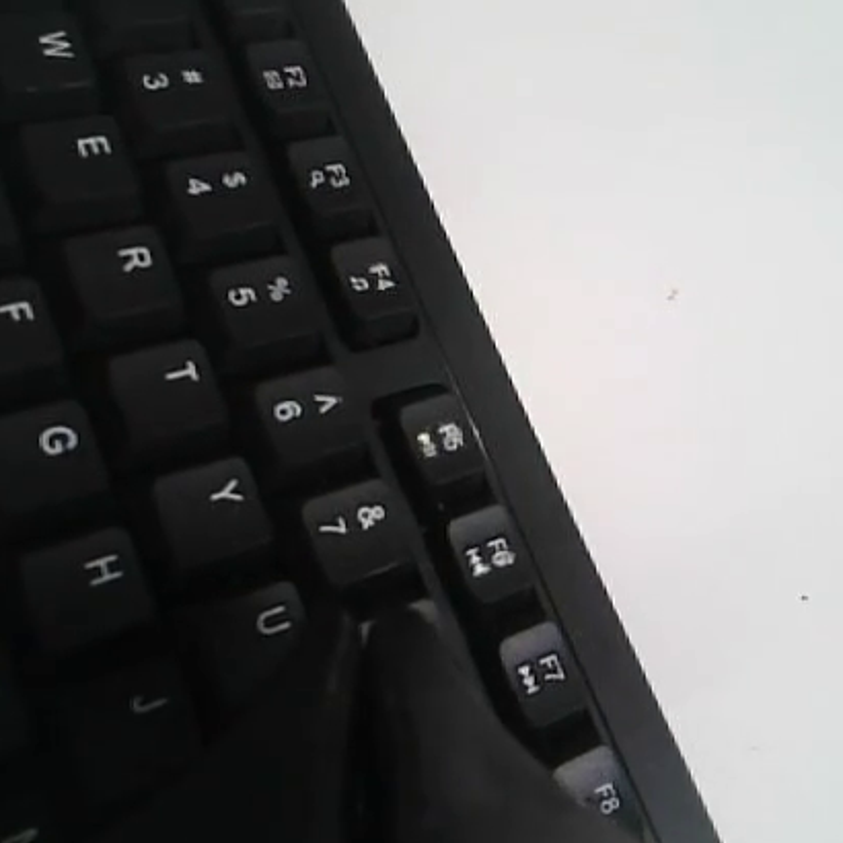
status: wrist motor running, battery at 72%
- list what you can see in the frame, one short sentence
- I can see a black keyboard on a white surface, with a dark blurry shape in front of it at the bottom.
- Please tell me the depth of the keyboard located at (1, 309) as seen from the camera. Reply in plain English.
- The keyboard located at (1, 309) sits 14.0 cm from the camera.
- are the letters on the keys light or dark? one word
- Light
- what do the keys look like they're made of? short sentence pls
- The keys look like they're made of plastic.
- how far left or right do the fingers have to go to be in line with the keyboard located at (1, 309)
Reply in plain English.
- Lining my fingers up with the keyboard located at (1, 309) takes a sideways move of 4.9 cm to the left.
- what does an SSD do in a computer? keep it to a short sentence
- An SSD stores files and programs, even when the power is off.
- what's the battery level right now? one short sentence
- The battery is at 72%.
